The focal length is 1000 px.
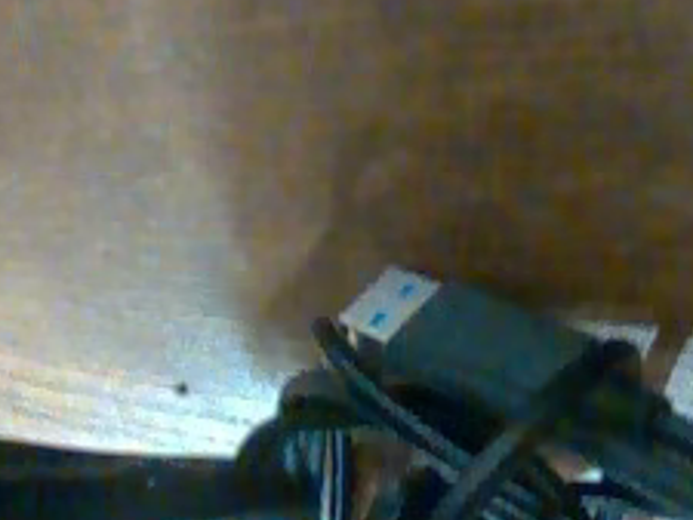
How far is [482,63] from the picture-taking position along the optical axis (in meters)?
0.124

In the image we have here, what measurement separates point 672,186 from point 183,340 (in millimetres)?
116

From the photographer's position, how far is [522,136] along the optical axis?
124mm

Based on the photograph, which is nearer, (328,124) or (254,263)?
(328,124)

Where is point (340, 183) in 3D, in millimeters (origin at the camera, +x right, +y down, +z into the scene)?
(-1, -12, 152)

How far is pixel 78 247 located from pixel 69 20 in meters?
0.052

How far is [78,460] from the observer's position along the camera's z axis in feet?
0.529

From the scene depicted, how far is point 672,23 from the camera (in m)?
0.104

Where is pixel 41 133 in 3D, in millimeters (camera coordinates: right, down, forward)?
(-64, -27, 215)

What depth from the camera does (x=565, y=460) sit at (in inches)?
4.77

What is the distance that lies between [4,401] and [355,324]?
0.577ft

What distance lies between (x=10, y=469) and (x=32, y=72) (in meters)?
0.090

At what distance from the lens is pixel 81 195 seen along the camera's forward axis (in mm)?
211

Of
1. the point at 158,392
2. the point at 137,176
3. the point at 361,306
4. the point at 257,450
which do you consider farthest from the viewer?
the point at 158,392

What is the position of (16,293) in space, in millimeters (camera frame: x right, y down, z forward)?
(-81, 8, 253)

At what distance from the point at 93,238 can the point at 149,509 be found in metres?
0.076

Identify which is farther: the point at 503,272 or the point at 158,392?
the point at 158,392

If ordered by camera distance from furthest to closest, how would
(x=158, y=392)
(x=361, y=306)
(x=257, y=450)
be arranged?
(x=158, y=392) → (x=257, y=450) → (x=361, y=306)

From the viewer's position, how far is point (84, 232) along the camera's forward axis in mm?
216

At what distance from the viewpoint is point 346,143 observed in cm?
14.7

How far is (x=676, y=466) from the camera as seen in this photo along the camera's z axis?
4.51 inches

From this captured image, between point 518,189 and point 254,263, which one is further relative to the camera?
point 254,263

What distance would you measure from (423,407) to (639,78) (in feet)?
0.169
